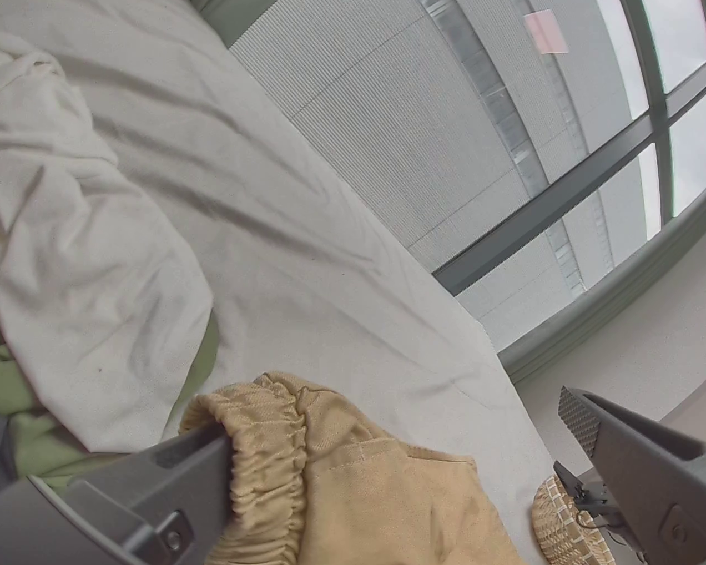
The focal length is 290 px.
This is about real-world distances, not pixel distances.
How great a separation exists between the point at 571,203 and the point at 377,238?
1.029 meters

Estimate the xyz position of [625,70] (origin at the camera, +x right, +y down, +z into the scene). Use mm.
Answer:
(1280, -1036, 749)

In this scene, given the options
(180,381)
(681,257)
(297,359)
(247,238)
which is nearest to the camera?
(180,381)

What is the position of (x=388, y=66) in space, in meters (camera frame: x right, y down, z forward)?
(0.091, -0.750, 0.833)

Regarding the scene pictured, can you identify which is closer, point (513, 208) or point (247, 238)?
point (247, 238)

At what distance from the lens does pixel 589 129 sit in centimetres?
96.3

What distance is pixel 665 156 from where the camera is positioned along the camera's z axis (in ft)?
3.020

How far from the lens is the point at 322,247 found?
47.8cm

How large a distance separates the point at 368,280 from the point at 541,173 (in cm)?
114.0

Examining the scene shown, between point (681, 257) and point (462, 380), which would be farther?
point (681, 257)

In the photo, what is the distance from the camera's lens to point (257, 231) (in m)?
0.354

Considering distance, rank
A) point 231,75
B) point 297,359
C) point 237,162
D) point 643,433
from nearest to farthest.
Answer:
1. point 643,433
2. point 297,359
3. point 237,162
4. point 231,75

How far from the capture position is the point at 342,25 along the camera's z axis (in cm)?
74.4

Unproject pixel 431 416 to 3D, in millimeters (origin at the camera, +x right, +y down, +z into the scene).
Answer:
(113, 209, 412)

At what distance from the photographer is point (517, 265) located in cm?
128.8

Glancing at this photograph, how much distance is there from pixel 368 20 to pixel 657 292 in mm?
2363

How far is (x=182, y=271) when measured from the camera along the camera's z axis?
203mm

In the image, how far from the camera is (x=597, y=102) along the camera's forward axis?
0.877 meters

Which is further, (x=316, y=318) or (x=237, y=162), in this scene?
(x=237, y=162)

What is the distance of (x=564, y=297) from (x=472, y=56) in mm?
1456

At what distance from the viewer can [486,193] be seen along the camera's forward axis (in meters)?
1.159

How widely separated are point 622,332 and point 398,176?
1815mm

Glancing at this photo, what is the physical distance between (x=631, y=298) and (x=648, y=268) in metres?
0.253
